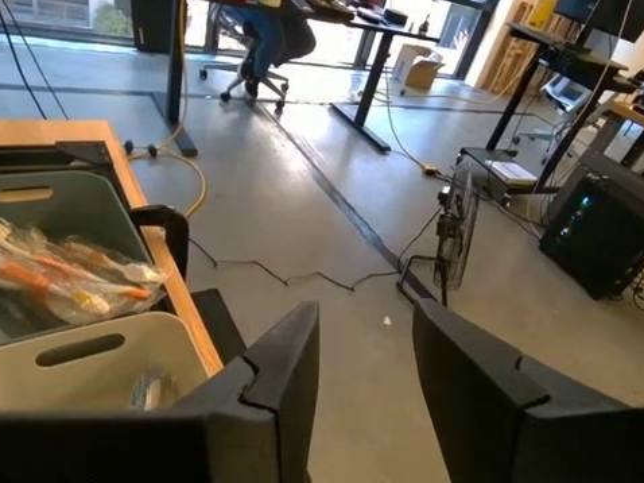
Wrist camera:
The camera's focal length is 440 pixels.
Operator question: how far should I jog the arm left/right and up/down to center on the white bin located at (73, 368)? left 20.0 centimeters; down 14.3 centimeters
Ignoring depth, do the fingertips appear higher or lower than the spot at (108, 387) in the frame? higher
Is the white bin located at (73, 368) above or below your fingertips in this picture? below
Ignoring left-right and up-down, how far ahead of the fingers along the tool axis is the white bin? 16.6 centimeters
